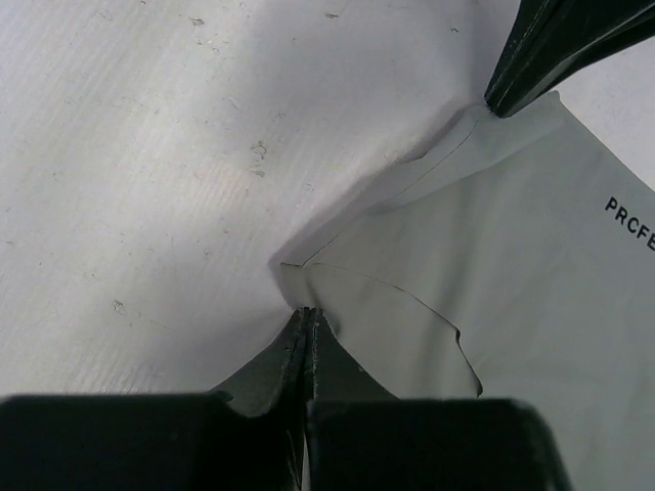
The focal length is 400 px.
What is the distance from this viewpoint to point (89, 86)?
0.438ft

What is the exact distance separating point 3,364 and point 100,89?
97 mm

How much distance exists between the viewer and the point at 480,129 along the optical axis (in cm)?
17.0

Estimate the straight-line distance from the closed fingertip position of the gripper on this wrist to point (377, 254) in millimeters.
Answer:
36

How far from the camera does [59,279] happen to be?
0.13m

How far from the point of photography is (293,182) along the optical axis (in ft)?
0.50

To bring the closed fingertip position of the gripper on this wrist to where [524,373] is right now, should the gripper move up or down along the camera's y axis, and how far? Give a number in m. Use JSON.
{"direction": "down", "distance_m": 0.032}

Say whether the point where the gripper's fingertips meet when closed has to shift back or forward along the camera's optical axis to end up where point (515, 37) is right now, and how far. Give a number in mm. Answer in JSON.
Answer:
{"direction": "back", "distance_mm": 25}

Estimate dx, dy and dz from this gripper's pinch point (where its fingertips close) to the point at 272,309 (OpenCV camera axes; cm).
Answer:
(-1.5, -0.2, 0.2)

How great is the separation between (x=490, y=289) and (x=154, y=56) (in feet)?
0.53

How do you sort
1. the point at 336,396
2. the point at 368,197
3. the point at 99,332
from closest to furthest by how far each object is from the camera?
the point at 336,396 < the point at 99,332 < the point at 368,197

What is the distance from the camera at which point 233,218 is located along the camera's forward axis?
0.480ft

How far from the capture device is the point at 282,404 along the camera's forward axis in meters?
0.07

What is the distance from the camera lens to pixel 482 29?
0.17 m

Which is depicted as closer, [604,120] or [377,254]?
[377,254]

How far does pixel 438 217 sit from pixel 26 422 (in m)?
0.15

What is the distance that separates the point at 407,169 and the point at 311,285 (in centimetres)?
6.1

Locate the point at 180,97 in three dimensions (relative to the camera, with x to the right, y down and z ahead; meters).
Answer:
(-0.055, -0.054, 0.141)

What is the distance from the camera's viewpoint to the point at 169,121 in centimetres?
14.0

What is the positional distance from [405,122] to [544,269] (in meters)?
0.09

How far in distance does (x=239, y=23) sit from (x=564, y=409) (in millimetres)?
216

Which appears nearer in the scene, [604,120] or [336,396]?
[336,396]

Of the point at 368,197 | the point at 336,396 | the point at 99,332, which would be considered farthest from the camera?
the point at 368,197

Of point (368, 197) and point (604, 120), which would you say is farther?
point (604, 120)

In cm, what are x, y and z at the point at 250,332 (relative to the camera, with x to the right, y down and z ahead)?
(-3.1, 3.1, 14.9)

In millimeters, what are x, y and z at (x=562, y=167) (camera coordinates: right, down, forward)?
(105, -37, 182)

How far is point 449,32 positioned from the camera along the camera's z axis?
0.545 ft
